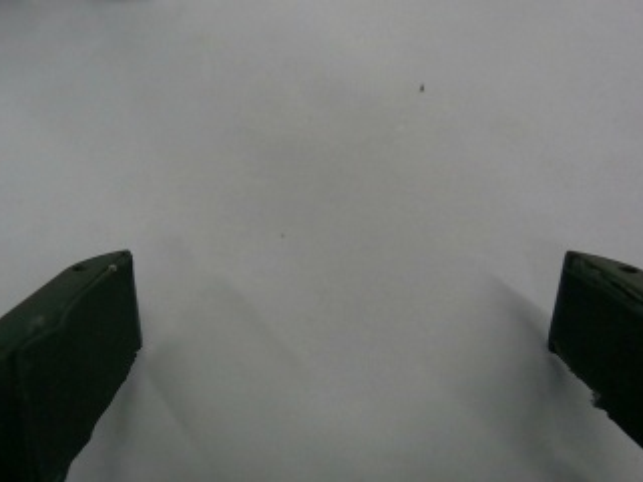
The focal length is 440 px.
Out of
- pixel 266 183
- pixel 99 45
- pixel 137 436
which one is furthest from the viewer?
pixel 99 45

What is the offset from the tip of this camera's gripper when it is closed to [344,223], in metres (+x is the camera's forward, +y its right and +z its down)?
(0.003, 0.002, -0.011)

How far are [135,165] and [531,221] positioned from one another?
110mm

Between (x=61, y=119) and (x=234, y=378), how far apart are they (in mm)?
98

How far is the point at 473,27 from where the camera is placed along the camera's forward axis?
0.486 ft

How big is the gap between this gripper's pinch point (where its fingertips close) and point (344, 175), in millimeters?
26

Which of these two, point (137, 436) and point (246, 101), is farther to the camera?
point (246, 101)

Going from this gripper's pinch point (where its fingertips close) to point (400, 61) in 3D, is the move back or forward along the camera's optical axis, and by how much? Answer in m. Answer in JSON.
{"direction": "forward", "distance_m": 0.029}

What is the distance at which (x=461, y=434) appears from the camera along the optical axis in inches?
3.68

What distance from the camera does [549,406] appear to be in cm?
9.6

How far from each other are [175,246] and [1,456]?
6.4 cm

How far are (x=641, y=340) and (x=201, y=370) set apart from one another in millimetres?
83

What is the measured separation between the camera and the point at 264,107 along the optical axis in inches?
5.24

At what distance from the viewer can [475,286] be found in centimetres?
10.8

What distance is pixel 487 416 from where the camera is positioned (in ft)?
0.311

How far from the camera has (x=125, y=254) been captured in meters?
0.081

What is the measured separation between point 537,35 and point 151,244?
13.9cm

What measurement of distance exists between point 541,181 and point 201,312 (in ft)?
0.316

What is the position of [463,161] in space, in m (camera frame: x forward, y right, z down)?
(0.124, 0.040, -0.022)

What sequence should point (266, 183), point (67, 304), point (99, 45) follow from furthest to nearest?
1. point (99, 45)
2. point (266, 183)
3. point (67, 304)

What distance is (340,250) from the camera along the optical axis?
112 mm

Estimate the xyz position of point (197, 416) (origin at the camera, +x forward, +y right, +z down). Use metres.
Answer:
(0.094, -0.027, 0.039)

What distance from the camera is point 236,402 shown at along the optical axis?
0.096 meters

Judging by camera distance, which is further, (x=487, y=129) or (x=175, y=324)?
(x=487, y=129)

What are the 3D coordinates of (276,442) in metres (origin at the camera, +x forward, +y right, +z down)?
(0.092, -0.010, 0.043)

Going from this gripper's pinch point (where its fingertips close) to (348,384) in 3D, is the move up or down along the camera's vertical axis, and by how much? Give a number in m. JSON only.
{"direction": "down", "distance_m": 0.026}

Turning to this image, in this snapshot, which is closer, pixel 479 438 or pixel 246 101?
pixel 479 438
